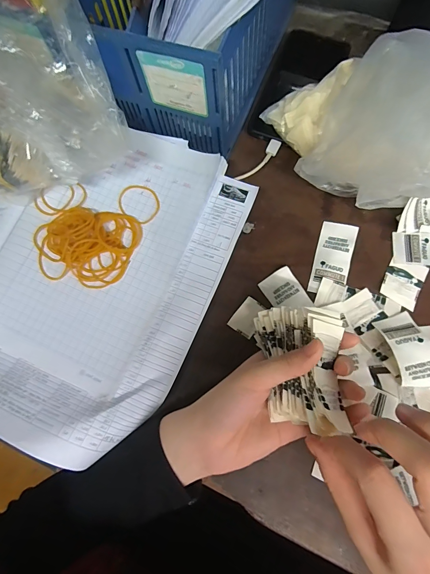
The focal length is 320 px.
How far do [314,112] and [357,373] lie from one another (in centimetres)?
26.0

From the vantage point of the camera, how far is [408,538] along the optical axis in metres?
0.155

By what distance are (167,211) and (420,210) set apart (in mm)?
254

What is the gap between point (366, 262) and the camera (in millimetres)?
316

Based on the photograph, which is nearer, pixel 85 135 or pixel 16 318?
pixel 85 135

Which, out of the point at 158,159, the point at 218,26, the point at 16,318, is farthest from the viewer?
the point at 158,159

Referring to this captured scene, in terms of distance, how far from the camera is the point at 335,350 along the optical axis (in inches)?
9.66

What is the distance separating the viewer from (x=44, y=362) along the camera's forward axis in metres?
0.287

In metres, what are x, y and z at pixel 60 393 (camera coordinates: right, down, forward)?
(-0.132, 0.092, 0.272)

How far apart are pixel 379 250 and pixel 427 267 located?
46mm

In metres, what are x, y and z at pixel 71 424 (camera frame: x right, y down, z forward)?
(-0.115, 0.110, 0.255)

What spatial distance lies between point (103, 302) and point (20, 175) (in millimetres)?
139

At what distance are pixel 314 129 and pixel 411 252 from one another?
15.6cm

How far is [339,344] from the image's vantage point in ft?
0.816

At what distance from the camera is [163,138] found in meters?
0.341

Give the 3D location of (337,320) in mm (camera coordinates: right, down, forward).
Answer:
(97, 26, 250)

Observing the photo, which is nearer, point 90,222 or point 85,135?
point 85,135

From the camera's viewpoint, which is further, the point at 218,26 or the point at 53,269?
the point at 53,269

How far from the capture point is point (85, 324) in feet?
0.955

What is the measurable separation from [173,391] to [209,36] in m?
0.303

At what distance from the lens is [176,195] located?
1.040 ft

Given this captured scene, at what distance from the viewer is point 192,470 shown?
237 mm

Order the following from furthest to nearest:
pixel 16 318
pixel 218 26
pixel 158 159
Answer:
pixel 158 159, pixel 16 318, pixel 218 26
